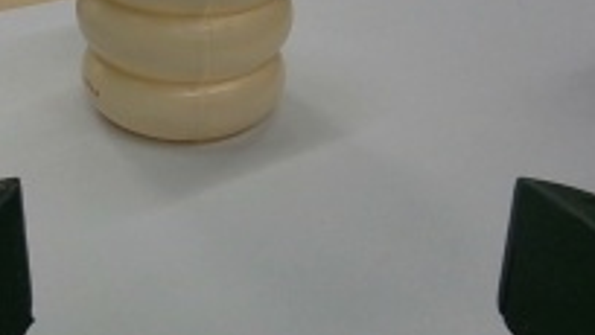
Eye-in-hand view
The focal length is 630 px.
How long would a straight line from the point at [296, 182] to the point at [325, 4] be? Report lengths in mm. Just about 215 millimeters.
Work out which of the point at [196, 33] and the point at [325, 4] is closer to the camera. The point at [196, 33] sits closer.
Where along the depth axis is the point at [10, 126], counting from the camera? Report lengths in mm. Close to 295 millimeters.
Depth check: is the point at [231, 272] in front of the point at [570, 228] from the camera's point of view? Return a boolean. false
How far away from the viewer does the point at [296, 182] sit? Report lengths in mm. Somewhere near 288 millimeters.
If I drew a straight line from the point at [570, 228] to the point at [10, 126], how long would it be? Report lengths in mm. Roughly 272 millimeters.
